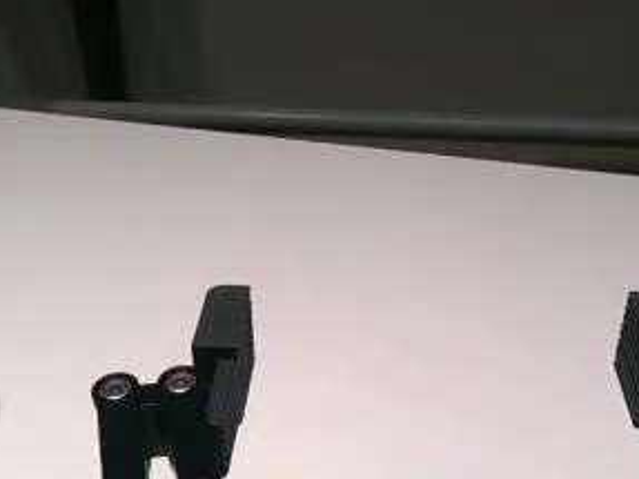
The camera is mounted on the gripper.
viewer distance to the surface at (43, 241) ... 0.41 m
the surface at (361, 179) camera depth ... 0.45 m
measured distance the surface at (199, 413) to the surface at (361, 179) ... 0.31 m
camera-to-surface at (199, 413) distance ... 0.14 m
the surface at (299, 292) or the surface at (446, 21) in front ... the surface at (299, 292)
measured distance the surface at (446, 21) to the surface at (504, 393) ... 0.66 m
